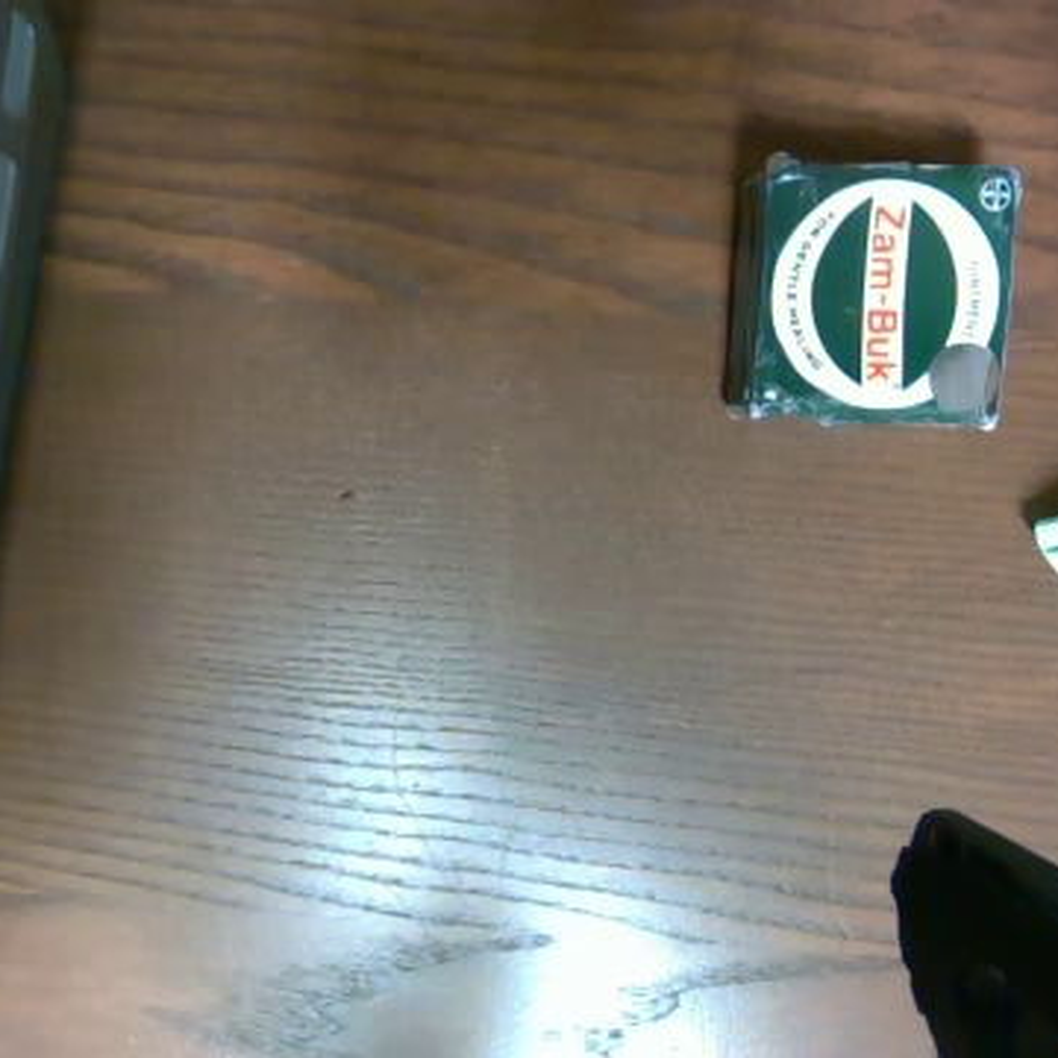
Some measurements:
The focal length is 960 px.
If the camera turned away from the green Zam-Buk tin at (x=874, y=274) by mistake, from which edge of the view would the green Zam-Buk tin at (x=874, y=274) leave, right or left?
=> right
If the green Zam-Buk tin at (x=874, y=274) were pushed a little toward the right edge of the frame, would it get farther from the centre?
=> yes
